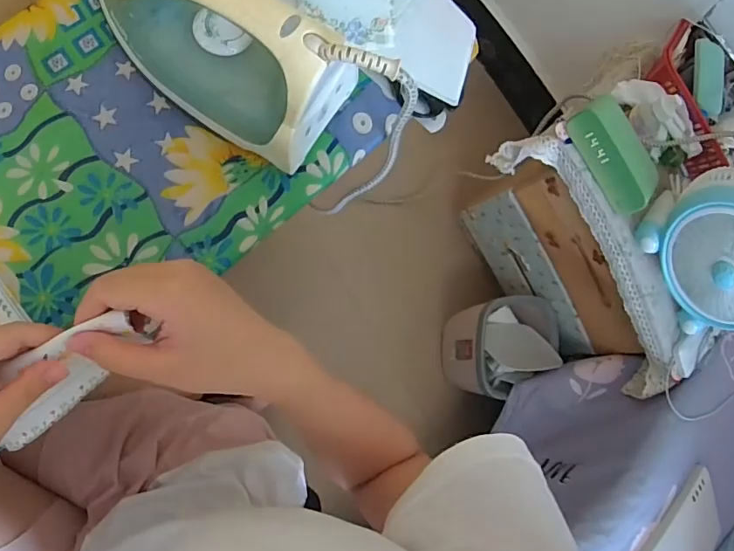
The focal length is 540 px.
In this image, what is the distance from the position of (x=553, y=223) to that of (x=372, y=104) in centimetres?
47.7

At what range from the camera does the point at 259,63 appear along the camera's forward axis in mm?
362

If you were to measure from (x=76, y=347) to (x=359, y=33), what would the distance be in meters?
0.359

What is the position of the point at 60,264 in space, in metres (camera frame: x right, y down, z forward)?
(-0.226, -0.006, 0.353)

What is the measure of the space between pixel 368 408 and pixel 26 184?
313 mm

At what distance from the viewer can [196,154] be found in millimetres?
405

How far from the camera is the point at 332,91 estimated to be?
0.400 m

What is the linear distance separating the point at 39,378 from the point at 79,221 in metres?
0.161

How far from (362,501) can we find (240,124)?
1.044ft

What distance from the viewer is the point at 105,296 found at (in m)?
0.255

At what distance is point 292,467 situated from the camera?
0.530 meters

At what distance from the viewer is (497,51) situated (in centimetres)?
110.6

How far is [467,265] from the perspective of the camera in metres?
1.055

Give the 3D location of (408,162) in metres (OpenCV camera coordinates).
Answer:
(0.090, -0.225, 1.078)

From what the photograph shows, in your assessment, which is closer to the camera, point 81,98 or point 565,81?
point 81,98

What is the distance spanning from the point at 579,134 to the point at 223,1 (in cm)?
51.5

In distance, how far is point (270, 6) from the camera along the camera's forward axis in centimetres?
31.8

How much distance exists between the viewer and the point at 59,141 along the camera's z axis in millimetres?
365

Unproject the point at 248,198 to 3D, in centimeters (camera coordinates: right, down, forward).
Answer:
(-9.3, -6.1, 41.3)
